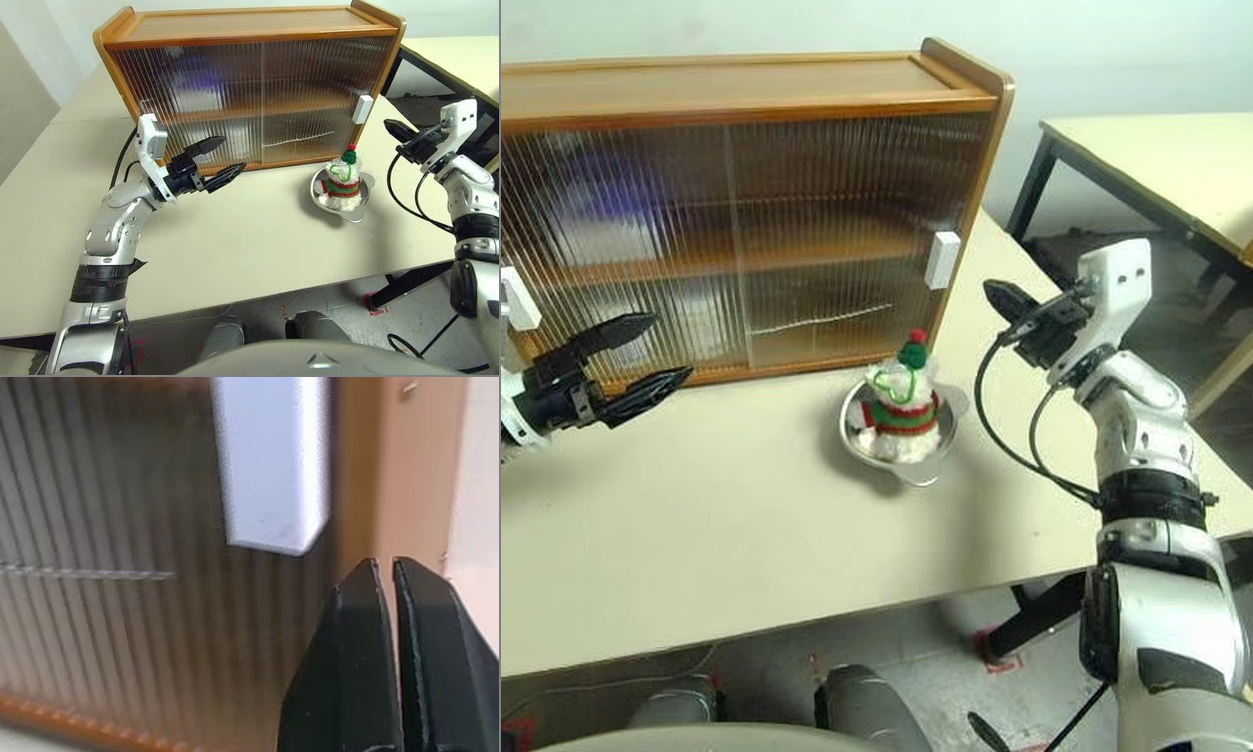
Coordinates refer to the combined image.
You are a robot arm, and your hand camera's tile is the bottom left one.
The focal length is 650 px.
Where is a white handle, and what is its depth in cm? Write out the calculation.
Position in the image: (269, 414)
Endpoints: (215, 417), (329, 417)
Apparent size = 329 − 215 = 114 px
Physical size ≈ 2.5 cm
Distance = focal length × physical size / apparent size = 650 × 2.5 / 114 = 14.3 cm
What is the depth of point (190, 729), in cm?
23.9
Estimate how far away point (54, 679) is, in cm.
24.6
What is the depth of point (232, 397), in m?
0.139
